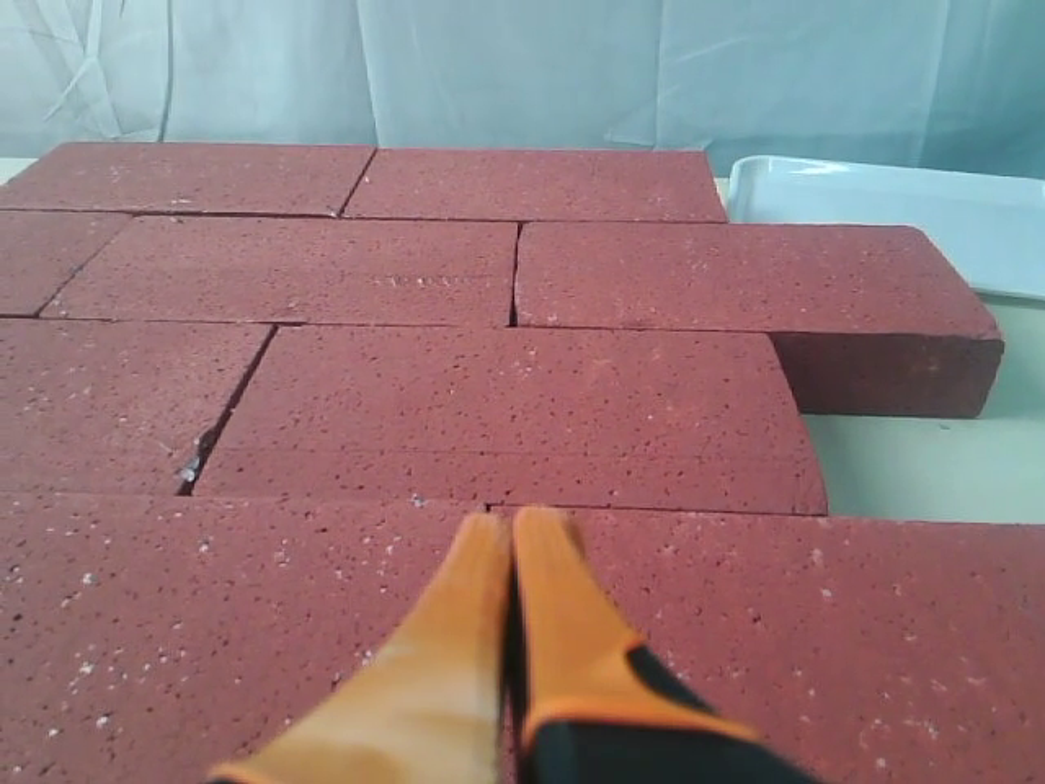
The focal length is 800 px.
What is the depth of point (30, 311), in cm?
41.6
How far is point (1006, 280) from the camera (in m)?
0.519
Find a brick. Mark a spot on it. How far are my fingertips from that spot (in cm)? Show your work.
Where the fingertips would meet: pixel (515, 570), depth: about 12.0 cm
Brick: pixel (876, 325), depth: about 39.3 cm
Forward = object depth - fingertip depth = 39.3 - 12.0 = 27.3 cm
Right of the fingertips: about 17.3 cm
Down from the fingertips: about -4.7 cm
Straight-line distance = sqrt(forward^2 + right^2 + down^2) = sqrt(27.3^2 + 17.3^2 + (-4.7)^2) = 32.7 cm
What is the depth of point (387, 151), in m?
0.584
